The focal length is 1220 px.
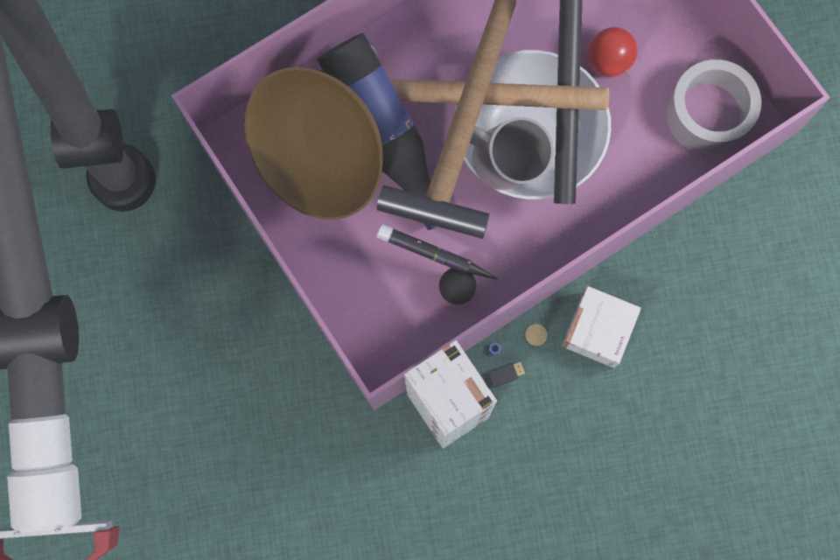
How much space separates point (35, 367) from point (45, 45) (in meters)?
0.31

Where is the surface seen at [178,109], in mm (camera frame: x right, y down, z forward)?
(-290, -204, 1460)

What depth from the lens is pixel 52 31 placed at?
1108 millimetres

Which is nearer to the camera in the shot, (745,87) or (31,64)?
(31,64)

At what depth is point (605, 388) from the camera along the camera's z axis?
1.39 meters

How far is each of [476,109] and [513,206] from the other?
0.18m

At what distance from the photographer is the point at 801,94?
4.511 feet

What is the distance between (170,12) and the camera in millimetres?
1485

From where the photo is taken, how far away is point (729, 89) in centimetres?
144.9

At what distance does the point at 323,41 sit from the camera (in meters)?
1.44

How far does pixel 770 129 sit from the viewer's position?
144.6cm

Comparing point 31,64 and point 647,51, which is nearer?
point 31,64

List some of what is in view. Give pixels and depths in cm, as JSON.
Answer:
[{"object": "bottle", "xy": [384, 110], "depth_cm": 134.3}, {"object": "bowl", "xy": [314, 143], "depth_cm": 138.8}]

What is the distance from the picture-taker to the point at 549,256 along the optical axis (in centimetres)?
141.6

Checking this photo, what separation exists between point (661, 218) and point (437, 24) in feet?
1.18

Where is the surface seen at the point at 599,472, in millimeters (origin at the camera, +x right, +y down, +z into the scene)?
(202, 216, 1368)

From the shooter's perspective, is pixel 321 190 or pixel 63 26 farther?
pixel 63 26

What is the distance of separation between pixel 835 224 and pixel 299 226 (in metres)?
0.63
